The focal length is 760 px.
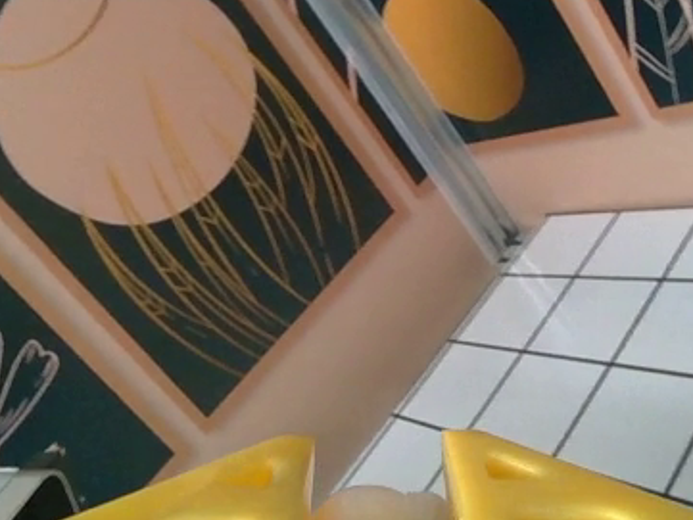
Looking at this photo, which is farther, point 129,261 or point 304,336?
point 304,336

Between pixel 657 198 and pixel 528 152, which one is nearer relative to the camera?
pixel 657 198

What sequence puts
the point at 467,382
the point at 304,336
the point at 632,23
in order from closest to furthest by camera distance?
1. the point at 632,23
2. the point at 467,382
3. the point at 304,336

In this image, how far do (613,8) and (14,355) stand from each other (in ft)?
1.932

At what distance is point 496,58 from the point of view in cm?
75.2

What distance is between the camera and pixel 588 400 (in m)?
0.615

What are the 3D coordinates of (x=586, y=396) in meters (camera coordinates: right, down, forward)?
(0.195, 0.110, 0.621)

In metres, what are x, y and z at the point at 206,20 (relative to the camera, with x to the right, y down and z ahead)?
(-0.141, -0.241, 0.748)

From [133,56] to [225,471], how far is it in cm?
69.0

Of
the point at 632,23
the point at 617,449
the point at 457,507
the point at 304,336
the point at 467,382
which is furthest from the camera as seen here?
the point at 304,336

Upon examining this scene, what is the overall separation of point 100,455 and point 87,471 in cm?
1.6

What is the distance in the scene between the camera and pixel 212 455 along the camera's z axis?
748 mm

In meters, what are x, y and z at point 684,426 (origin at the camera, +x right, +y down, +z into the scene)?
(0.238, 0.117, 0.538)

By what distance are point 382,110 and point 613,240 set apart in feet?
0.960

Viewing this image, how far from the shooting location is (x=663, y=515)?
0.232 feet

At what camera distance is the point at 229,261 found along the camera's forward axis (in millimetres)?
763

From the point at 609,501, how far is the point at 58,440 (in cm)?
67.5

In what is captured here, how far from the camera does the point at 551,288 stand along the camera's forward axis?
764mm

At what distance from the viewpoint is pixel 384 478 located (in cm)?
70.0

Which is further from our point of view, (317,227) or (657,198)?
(317,227)

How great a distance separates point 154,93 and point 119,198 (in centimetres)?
10.8

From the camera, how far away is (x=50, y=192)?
672 millimetres

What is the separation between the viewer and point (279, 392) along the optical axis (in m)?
0.787
